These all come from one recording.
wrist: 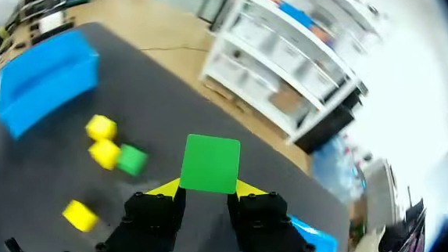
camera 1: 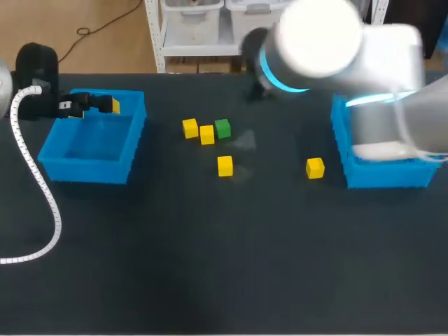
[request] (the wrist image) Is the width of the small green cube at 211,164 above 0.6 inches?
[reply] Yes
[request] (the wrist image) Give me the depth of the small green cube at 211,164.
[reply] 3.3 inches
